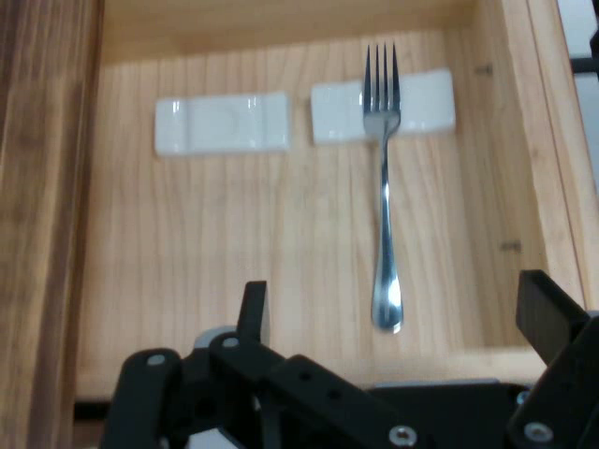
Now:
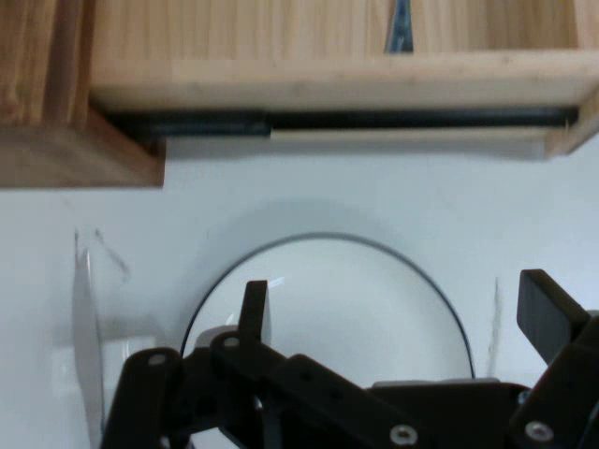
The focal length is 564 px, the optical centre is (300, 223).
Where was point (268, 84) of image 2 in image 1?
hidden
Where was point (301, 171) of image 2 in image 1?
hidden
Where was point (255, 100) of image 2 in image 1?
hidden
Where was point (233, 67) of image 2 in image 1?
hidden
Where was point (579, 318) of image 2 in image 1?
on the gripper
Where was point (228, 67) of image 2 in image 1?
hidden
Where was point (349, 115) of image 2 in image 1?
hidden
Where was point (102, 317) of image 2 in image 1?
out of view
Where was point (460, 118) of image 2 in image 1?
hidden
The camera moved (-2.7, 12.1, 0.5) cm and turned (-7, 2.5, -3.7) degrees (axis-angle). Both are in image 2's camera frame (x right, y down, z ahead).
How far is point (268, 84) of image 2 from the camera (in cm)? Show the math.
In image 1: hidden, so can't triangulate
Estimated depth ≈ 29.8 cm
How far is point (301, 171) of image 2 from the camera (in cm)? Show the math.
In image 1: hidden, so can't triangulate
Estimated depth ≈ 40.9 cm
